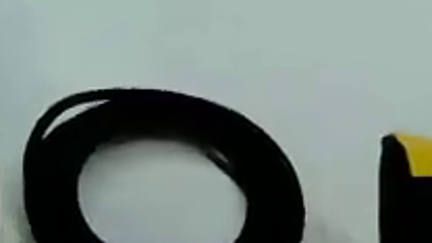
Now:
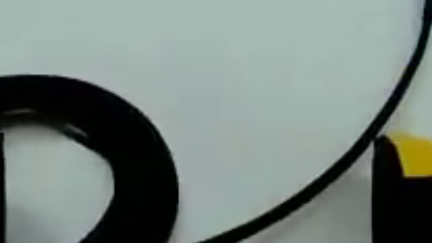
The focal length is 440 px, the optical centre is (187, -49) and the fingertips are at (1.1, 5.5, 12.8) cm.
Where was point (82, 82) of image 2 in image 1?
[232, 111]
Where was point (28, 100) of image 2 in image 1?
[179, 118]
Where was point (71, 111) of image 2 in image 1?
[218, 137]
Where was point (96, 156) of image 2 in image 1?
[233, 184]
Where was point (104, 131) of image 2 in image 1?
[245, 163]
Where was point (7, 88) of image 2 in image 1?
[162, 102]
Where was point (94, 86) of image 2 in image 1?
[243, 117]
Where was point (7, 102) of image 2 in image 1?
[159, 116]
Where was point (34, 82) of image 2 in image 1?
[188, 102]
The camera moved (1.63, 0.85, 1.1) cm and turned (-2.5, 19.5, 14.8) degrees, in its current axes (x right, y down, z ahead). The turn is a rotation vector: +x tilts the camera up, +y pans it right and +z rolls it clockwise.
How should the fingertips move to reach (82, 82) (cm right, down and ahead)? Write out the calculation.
Match in image 1: (232, 111)
Lens distortion: too large to triangulate
Estimated depth ≈ 15.6 cm
Right of the camera ≈ -4.0 cm
Down from the camera ≈ 4.9 cm
Offset = (right, down, depth) − fingertips = (-4.0, 4.9, 15.6) − (1.1, 5.5, 12.8) = (-5.1, -0.6, 2.8) cm
Would the fingertips close on that exact spot? no
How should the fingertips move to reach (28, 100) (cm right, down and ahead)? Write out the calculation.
Match in image 1: (179, 118)
Lens distortion: too large to triangulate
Estimated depth ≈ 14.8 cm
Right of the camera ≈ -5.9 cm
Down from the camera ≈ 5.5 cm
Offset = (right, down, depth) − fingertips = (-5.9, 5.5, 14.8) − (1.1, 5.5, 12.8) = (-7.0, 0.0, 2.0) cm
Would the fingertips close on that exact spot? no
